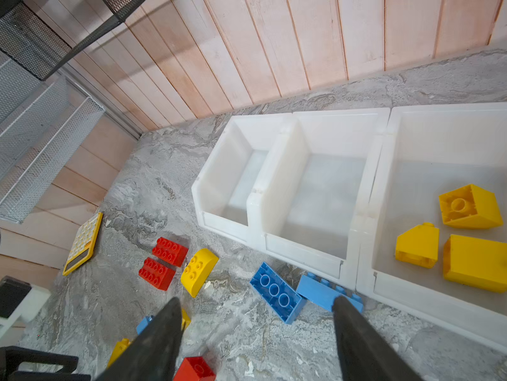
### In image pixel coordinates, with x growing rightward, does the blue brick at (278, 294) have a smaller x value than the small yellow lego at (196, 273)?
no

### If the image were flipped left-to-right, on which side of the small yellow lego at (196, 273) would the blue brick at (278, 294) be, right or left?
left

